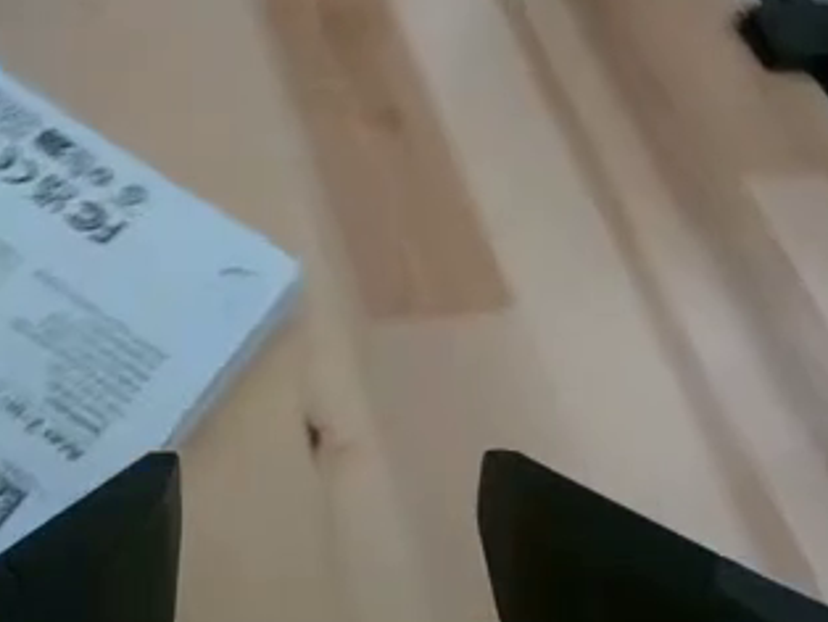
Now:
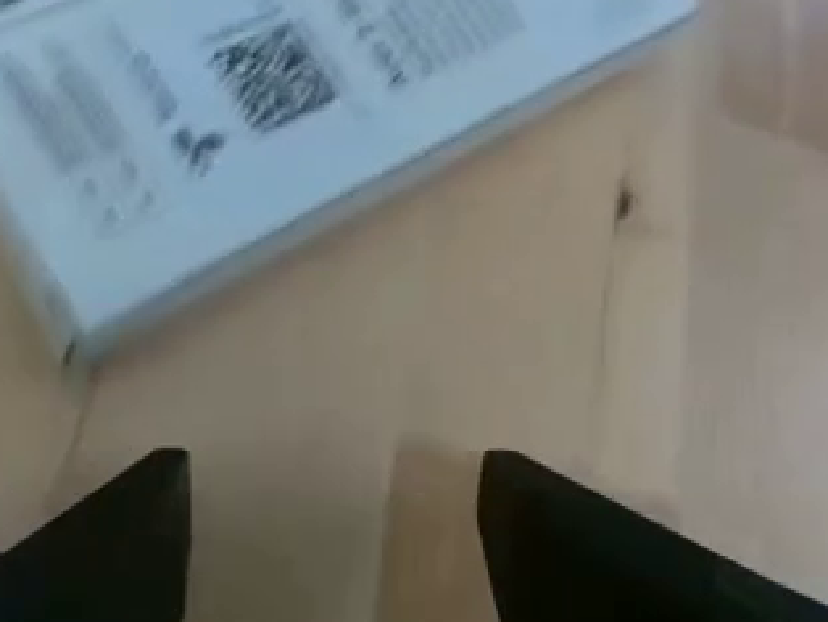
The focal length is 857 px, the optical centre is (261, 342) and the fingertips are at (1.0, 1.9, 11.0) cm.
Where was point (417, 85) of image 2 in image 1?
[92, 451]
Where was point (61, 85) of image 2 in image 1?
out of view
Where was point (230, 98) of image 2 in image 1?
out of view
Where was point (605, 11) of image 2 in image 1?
[230, 305]
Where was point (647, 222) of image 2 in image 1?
[339, 443]
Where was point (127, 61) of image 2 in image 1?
out of view
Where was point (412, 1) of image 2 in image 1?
[64, 379]
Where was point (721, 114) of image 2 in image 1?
[369, 319]
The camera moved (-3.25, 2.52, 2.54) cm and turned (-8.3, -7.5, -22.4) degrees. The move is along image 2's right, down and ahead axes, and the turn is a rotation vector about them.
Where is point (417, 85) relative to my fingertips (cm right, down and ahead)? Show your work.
Same point in image 1: (92, 451)
Lens distortion: small
Without the rotation = (92, 451) rotated by (8.3, 7.5, 22.4) degrees = (200, 279)
Shift in x = 200 - 417 = -217 px
Pixels from centre = 200 - 261 = -61 px
Depth = (focal length * move right - pixels from centre * move ahead) / shift = (857 * (-3.25) - (-61) * 2.54) / (-217) = (-2785.25 - (-154.94)) / (-217) = -2630.31 / (-217) = 12.1 cm
Right of the camera = (x - centre x) * depth / focal length = (417 - 261) * 12.1 / 857 = 2.2 cm
Down from the camera = (y - centre y) * depth / focal length = (85 - 342) * 12.1 / 857 = -3.6 cm
From the fingertips = (right, down, depth) - fingertips = (2.2, -3.6, 12.1) - (1.0, 1.9, 11.0) = (1.2, -5.5, 1.1) cm
Between the fingers? no
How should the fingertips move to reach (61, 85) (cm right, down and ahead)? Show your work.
Same point in image 1: out of view, so can't triangulate
Depth: about 10.7 cm
Right of the camera = (x - centre x) * depth / focal length = (61 - 261) * 10.7 / 857 = -2.5 cm
Down from the camera = (y - centre y) * depth / focal length = (85 - 342) * 10.7 / 857 = -3.2 cm
From the fingertips = (right, down, depth) - fingertips = (-2.5, -3.2, 10.7) - (1.0, 1.9, 11.0) = (-3.5, -5.1, -0.3) cm
Between the fingers? no
